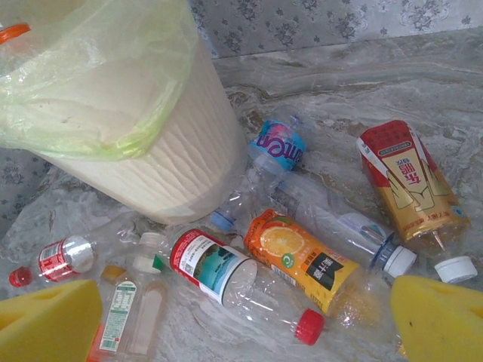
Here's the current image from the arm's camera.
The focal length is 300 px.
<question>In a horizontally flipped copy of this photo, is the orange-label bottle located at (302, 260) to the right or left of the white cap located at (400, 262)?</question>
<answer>Right.</answer>
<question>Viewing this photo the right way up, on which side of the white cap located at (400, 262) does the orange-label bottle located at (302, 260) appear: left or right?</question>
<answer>Left.</answer>
